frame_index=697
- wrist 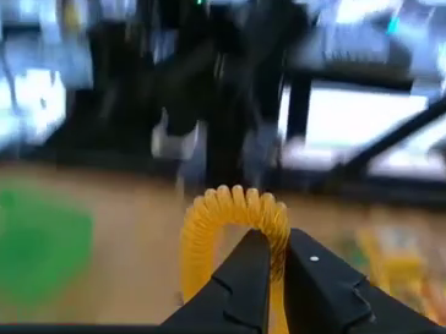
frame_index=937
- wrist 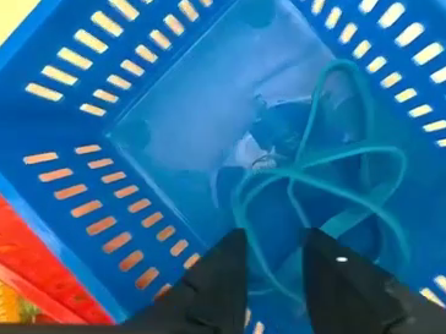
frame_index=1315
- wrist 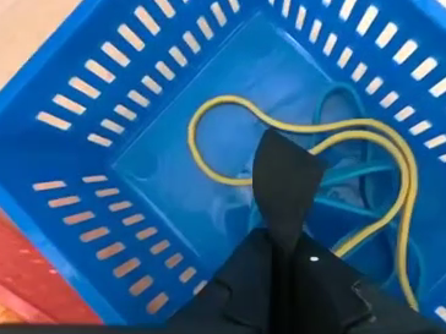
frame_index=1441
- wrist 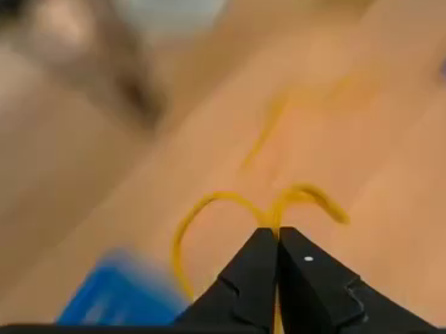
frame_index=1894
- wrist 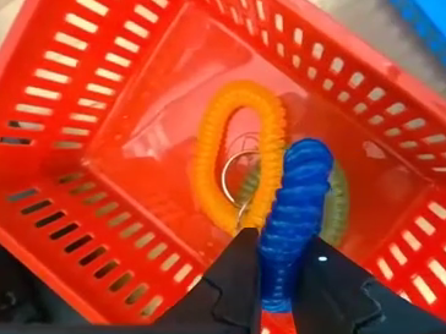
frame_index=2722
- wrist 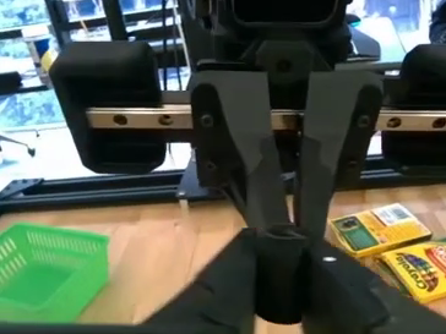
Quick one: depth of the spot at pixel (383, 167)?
58 cm

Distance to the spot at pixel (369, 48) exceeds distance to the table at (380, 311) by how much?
93 cm

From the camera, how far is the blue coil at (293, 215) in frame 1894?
8 cm

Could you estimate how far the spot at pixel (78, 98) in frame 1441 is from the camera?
34 cm

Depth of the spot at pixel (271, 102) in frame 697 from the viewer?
90 cm

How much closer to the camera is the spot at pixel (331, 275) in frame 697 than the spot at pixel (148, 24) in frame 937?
6 cm

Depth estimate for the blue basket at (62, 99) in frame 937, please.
13 cm

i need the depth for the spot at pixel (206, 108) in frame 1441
32 cm

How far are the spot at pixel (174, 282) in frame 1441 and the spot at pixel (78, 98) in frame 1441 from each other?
18 cm

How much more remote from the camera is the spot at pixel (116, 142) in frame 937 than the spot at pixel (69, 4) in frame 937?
5 cm

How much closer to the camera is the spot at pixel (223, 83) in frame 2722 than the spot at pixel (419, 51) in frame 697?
83 cm

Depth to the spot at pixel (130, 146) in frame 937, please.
16 cm

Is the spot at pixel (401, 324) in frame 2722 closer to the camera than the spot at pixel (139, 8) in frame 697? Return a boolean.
true

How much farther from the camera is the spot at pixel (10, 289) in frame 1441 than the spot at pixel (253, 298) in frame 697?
20 cm

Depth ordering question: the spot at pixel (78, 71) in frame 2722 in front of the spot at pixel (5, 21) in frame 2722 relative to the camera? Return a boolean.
true

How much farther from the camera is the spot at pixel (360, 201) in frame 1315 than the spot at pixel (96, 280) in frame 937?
4 cm

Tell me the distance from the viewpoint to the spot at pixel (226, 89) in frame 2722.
15 cm

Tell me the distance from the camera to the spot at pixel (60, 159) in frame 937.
13 cm

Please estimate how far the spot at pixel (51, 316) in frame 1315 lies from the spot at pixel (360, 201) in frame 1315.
11 cm

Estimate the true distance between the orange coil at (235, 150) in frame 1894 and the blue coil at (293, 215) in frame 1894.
8 cm

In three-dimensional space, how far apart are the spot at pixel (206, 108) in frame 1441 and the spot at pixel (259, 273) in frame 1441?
26 cm

